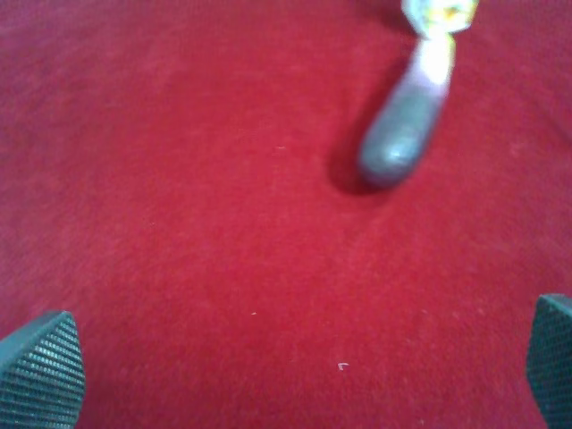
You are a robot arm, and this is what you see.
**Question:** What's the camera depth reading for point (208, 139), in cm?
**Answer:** Estimated at 42.6 centimeters.

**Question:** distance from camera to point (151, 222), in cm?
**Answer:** 39.2 centimeters from the camera.

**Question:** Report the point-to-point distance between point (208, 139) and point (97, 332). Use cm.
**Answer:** I'd say 16.4 centimeters.

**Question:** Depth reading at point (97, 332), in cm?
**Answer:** 35.5 centimeters or so.

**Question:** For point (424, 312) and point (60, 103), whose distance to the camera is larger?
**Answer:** The farther one is point (60, 103).

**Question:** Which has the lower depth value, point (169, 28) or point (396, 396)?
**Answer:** Closer: point (396, 396)

